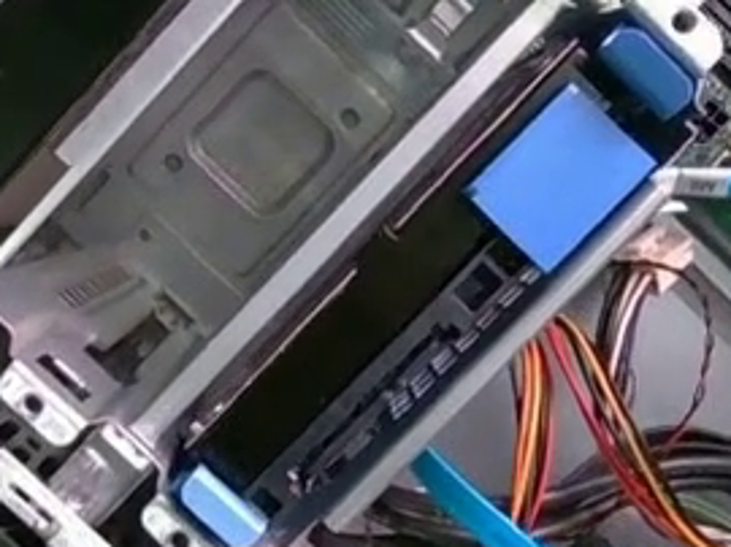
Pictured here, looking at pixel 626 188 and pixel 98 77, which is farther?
pixel 626 188

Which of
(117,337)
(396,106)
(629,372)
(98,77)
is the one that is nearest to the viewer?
(98,77)

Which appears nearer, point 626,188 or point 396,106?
point 626,188

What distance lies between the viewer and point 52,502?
179 millimetres

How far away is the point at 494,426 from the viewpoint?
1.143 ft

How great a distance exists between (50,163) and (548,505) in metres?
0.170

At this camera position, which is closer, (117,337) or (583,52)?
(583,52)

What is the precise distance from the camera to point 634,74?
0.185 m

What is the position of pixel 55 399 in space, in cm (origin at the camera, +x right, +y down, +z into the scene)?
(-5.6, 2.3, 18.9)

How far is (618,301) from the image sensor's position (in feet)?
1.069

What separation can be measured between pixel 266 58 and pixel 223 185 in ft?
0.139

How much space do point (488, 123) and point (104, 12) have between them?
0.069m

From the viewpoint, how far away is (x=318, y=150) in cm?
34.3

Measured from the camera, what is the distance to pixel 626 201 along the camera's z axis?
0.202 metres

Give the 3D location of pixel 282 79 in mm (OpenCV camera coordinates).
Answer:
(-27, -61, 341)

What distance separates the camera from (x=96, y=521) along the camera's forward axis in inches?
7.80

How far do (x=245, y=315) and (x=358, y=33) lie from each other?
0.553 feet

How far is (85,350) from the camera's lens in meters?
0.224

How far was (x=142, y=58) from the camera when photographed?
0.574 ft

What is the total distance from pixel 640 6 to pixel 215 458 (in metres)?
0.108

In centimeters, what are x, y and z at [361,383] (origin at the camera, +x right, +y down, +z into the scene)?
(-0.1, 2.0, 19.5)

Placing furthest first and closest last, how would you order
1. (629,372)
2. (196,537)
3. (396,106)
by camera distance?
(396,106) → (629,372) → (196,537)

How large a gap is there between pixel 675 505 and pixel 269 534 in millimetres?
133
